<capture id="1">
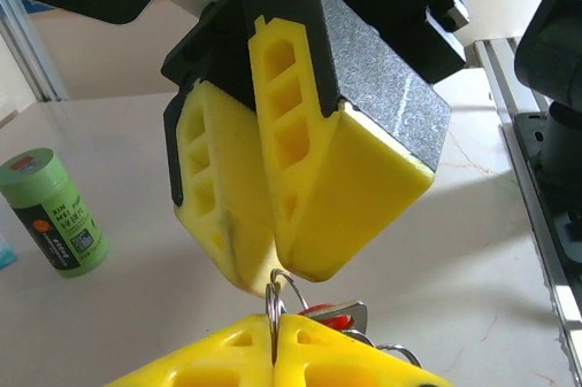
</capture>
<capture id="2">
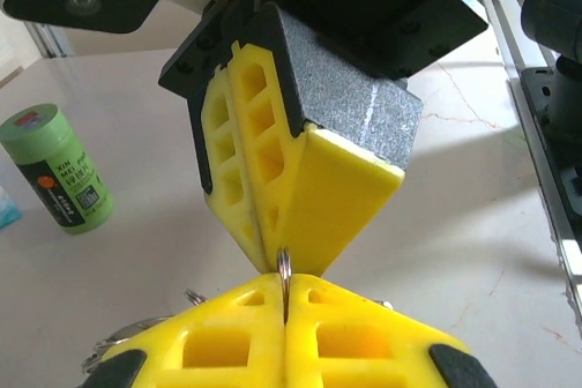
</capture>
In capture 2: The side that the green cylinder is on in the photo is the left.
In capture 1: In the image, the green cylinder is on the left.
